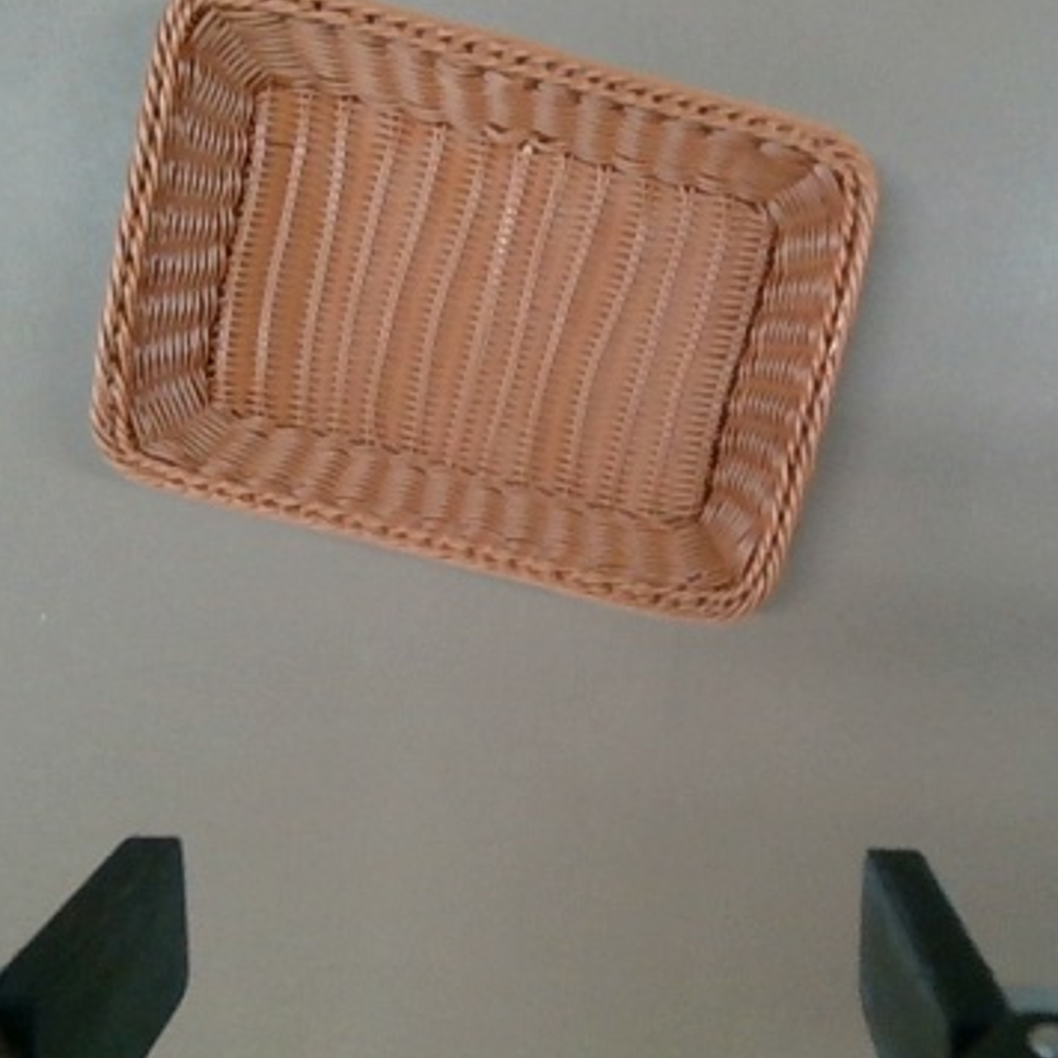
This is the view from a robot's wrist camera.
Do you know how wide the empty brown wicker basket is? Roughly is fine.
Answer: 24 cm
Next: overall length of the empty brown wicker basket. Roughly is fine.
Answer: 34 cm
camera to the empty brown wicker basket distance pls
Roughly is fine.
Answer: 57 cm
